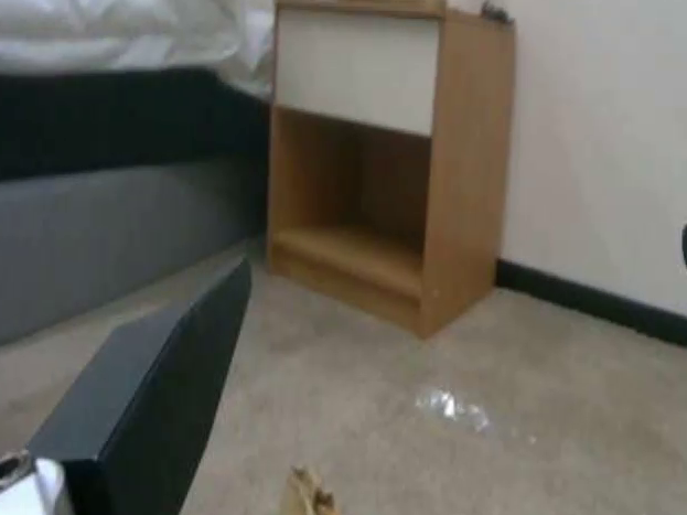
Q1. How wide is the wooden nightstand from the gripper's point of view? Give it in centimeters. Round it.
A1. 50 cm

